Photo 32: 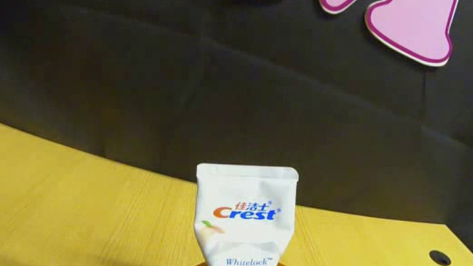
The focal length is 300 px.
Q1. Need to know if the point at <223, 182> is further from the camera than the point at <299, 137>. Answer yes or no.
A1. no

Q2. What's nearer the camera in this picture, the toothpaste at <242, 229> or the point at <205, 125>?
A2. the toothpaste at <242, 229>

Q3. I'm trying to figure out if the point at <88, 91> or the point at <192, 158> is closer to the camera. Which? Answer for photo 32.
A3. the point at <88, 91>

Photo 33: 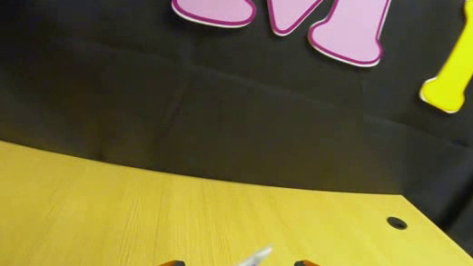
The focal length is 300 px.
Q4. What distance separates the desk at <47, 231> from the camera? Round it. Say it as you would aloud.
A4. thirty-one centimetres

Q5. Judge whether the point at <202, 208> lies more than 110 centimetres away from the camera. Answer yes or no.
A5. no

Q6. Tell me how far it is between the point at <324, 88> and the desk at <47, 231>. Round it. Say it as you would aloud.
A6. fifty centimetres

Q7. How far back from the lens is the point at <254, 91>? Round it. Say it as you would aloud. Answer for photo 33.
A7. forty-seven centimetres

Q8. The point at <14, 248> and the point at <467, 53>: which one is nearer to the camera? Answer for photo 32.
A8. the point at <14, 248>

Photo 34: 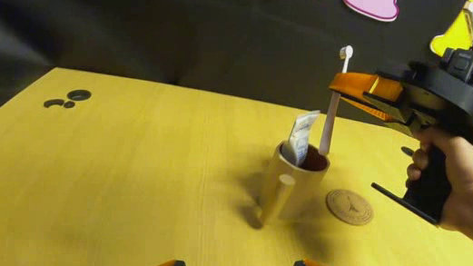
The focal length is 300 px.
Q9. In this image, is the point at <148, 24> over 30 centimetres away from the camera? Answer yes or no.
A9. yes

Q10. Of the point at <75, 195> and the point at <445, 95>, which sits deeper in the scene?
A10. the point at <75, 195>

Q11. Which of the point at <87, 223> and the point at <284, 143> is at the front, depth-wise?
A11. the point at <87, 223>

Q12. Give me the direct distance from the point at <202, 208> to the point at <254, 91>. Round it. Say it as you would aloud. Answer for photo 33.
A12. twenty-four centimetres

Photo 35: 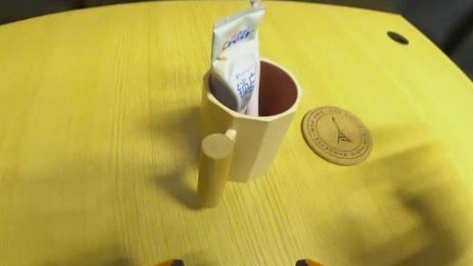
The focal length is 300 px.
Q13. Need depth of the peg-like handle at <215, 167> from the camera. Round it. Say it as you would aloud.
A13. eighteen centimetres

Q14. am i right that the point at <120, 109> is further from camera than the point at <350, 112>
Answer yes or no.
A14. no

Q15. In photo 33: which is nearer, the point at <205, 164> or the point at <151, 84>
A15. the point at <151, 84>

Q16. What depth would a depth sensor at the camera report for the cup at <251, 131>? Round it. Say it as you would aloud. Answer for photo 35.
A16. twenty-one centimetres

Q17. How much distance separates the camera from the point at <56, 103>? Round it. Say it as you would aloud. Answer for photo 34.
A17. fifty-one centimetres

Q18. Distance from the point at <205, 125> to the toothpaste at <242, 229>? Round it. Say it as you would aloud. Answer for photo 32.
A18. twenty-eight centimetres

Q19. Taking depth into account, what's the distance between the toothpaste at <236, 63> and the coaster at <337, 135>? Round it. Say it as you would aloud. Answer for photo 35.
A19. nineteen centimetres

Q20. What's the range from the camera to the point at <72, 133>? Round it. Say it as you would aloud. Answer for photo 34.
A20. forty-five centimetres

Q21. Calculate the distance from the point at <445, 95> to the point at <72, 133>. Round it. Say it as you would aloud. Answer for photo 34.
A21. fifty-two centimetres

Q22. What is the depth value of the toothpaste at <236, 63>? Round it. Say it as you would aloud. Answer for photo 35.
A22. nineteen centimetres

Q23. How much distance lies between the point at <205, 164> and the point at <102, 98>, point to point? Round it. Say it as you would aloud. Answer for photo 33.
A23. twenty-four centimetres

